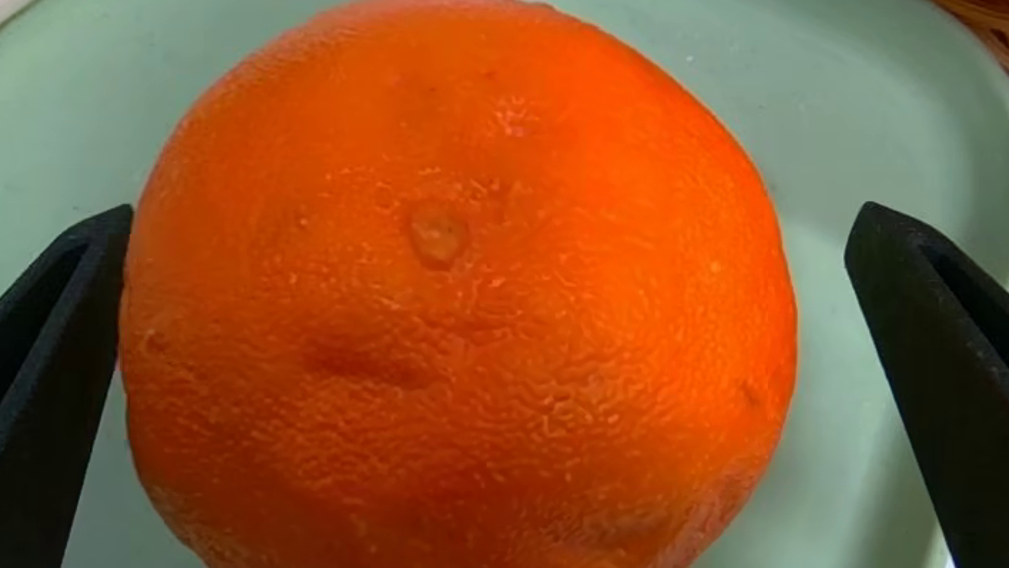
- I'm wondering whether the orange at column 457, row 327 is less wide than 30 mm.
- No
